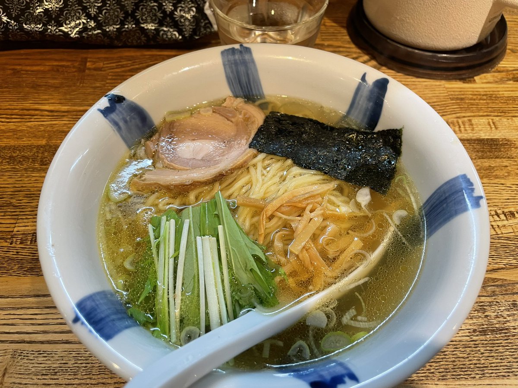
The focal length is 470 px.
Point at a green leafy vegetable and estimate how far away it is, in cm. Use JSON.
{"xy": [247, 258], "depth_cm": 22.7}
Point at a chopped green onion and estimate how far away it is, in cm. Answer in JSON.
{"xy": [335, 341], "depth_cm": 21.6}
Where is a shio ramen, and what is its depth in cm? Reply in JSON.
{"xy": [259, 225], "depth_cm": 24.5}
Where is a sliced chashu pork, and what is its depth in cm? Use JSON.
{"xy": [201, 146], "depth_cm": 28.1}
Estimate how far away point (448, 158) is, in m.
0.235
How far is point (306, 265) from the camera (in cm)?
23.5
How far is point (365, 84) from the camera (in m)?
0.270
